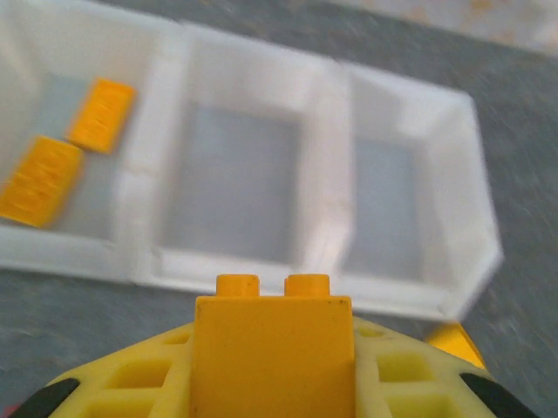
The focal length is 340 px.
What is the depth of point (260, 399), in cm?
6.8
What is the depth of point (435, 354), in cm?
7.0
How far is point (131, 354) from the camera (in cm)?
7.2
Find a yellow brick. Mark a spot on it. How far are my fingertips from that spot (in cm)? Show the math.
Where the fingertips would meet: pixel (279, 336), depth ≈ 9.4 cm
Yellow brick: pixel (274, 356), depth ≈ 6.9 cm
Ahead = object depth − fingertip depth = 6.9 − 9.4 = -2.5 cm
Right of the fingertips ≈ -0.1 cm
Down from the fingertips ≈ -0.5 cm
Straight-line distance = √(ahead² + right² + down²) = √((-2.5)² + (-0.1)² + (-0.5)²) = 2.6 cm
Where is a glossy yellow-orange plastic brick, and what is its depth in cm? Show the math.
Pixel: (37, 187)
Edge pixels: (19, 222), (62, 141)
Size in the image = √((62 − 19)² + (222 − 141)²) = 92 px
Real size ≈ 6.4 cm
Depth = focal length × real size / size in the image = 340 × 6.4 / 92 = 23.7 cm
